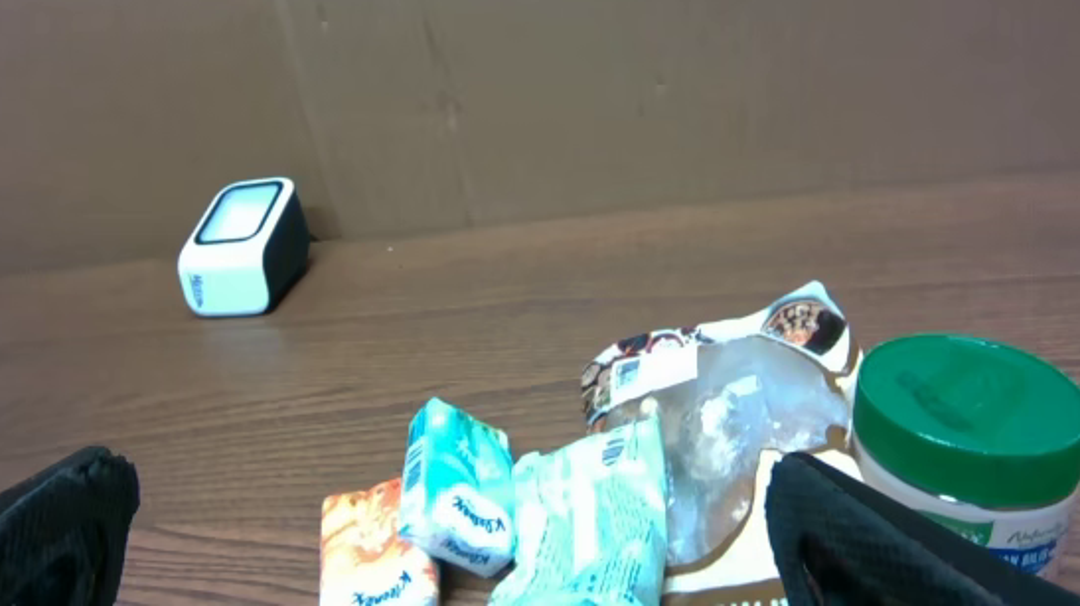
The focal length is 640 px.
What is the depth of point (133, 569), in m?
0.34
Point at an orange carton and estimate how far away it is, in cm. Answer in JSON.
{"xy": [374, 547], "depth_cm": 28.5}
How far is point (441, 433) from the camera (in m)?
0.31
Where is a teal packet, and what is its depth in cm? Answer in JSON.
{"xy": [459, 486], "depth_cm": 29.1}
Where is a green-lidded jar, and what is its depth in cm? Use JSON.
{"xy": [972, 445], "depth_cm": 20.5}
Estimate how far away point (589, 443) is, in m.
0.30
